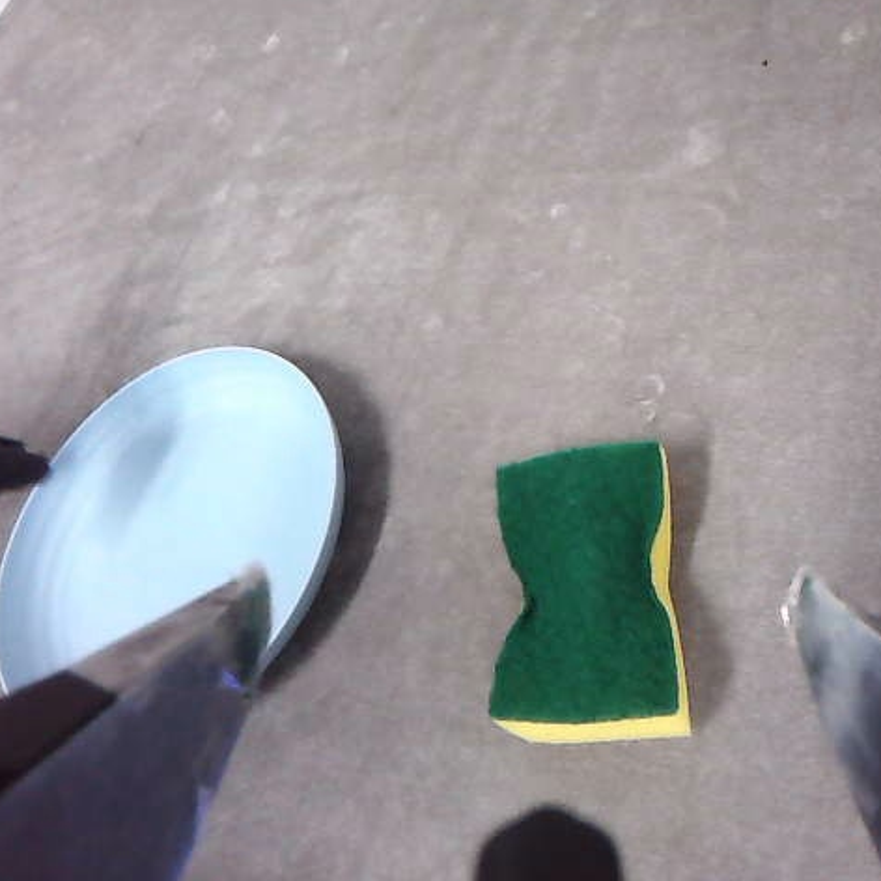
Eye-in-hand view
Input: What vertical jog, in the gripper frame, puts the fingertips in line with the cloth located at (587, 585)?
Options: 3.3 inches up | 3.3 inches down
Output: 3.3 inches down
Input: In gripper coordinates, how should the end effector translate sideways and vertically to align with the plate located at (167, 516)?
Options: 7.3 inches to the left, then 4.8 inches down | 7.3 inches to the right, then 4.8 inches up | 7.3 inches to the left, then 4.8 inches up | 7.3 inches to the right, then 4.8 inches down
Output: 7.3 inches to the left, then 4.8 inches down
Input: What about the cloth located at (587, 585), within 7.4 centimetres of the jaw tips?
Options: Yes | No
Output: No
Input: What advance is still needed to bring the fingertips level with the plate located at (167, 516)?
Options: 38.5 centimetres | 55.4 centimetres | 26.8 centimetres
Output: 26.8 centimetres
